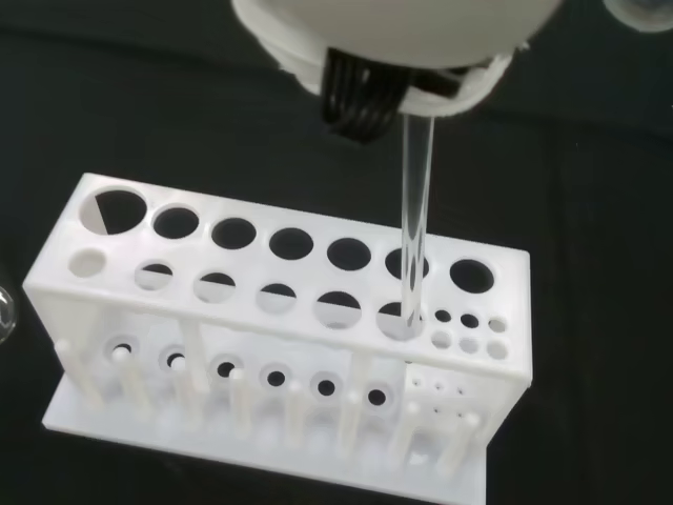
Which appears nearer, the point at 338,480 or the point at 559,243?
the point at 338,480

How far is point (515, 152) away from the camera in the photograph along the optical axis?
488 mm

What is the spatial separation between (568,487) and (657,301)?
5.78 inches

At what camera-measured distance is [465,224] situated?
1.448 ft

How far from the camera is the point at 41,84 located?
486mm

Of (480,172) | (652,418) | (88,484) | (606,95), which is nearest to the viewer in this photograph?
(88,484)

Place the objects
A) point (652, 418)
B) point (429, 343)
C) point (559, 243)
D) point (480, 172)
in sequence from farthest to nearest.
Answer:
1. point (480, 172)
2. point (559, 243)
3. point (652, 418)
4. point (429, 343)

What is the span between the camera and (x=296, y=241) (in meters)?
0.375

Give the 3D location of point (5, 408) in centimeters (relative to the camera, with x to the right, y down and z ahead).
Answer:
(-17.4, 8.1, 33.9)

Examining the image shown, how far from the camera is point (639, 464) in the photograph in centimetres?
34.9

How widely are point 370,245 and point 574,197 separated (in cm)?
22.1

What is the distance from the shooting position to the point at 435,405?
339 millimetres

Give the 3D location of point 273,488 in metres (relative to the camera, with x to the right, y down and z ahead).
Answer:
(-0.033, 0.119, 0.325)

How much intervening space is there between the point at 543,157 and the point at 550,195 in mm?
38

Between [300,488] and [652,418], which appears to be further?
[652,418]

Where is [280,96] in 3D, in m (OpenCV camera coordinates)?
(-0.047, -0.123, 0.504)

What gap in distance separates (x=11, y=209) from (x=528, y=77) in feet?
1.342

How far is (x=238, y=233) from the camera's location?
0.321m

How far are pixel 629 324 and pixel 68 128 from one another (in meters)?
0.400

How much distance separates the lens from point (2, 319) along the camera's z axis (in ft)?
1.181

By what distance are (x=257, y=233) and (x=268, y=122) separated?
19.7 cm

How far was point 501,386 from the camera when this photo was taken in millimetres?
288
